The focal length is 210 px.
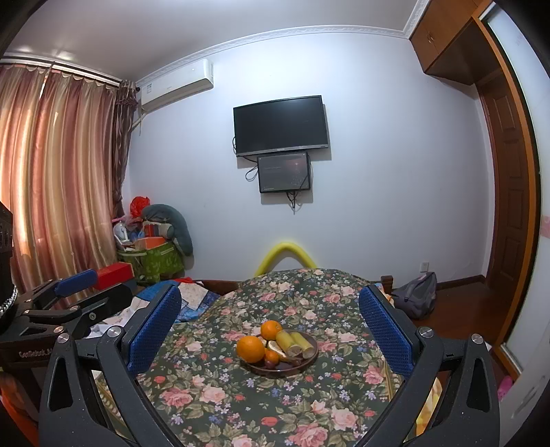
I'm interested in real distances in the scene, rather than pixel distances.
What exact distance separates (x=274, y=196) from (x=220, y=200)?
0.473m

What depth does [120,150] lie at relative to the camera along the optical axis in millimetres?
1743

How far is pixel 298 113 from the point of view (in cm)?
145.9

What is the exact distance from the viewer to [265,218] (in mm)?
1735

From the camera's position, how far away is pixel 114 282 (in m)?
0.989

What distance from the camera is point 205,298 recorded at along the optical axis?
45.22 inches

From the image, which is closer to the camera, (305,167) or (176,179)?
(305,167)

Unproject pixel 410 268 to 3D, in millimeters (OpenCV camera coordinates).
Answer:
(1236, 353, 1539)

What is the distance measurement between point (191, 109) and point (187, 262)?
149.7 centimetres

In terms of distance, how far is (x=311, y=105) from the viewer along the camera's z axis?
1425mm

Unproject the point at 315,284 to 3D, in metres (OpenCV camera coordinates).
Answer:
(0.188, 0.225, 0.825)

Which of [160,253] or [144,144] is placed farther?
[144,144]

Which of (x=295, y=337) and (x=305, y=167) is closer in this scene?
(x=295, y=337)

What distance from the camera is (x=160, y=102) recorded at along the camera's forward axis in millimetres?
1712

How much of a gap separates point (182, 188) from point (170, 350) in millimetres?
1640

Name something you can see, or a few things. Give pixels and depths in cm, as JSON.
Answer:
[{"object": "dark plate", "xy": [292, 370], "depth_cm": 40.6}, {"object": "floral cloth", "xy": [241, 406], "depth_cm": 30.1}]

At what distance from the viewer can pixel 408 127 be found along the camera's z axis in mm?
1327

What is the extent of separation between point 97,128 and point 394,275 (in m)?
3.115
